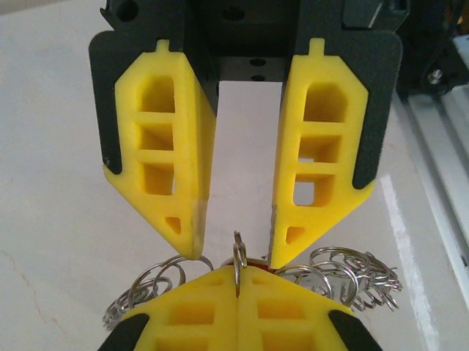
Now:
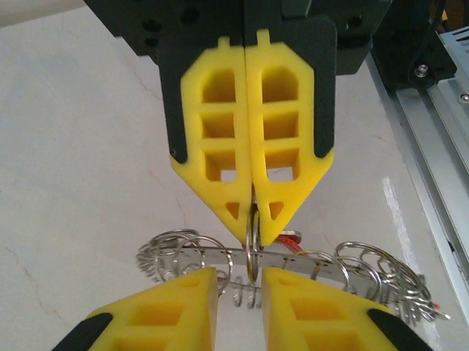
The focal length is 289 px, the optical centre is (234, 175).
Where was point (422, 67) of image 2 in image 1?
[436, 73]
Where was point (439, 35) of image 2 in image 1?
[453, 39]
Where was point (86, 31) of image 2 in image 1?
[84, 23]
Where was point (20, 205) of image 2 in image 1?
[17, 206]
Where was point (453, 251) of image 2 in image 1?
[465, 266]
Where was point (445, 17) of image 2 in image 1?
[459, 22]
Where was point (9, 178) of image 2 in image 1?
[5, 177]
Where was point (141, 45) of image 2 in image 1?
moved
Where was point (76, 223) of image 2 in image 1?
[76, 227]
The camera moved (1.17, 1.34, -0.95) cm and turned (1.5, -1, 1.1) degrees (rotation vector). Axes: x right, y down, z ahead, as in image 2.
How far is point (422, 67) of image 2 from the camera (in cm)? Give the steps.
In image 1: (436, 73)
Lens distortion: small
Without the rotation = (436, 73) rotated by (-1.5, 1, -1.1) degrees = (440, 76)
Shift in x = 440 − 422 = 18 px
Pixels from centre = 440 − 234 = 206 px
Depth = (focal length × move right − pixels from centre × move ahead) ÷ shift = (289 × 1.17 − 206 × (-0.95)) ÷ 18 = (338.13 − (-195.7)) ÷ 18 = 533.83 ÷ 18 = 29.7 cm
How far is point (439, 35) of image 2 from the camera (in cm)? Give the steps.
In image 1: (453, 39)
Lens distortion: small
Without the rotation = (453, 39) rotated by (-1.5, 1, -1.1) degrees = (456, 42)
Shift in x = 456 − 439 = 17 px
Pixels from centre = 456 − 234 = 222 px
Depth = (focal length × move right − pixels from centre × move ahead) ÷ shift = (289 × 1.17 − 222 × (-0.95)) ÷ 17 = (338.13 − (-210.9)) ÷ 17 = 549.03 ÷ 17 = 32.3 cm
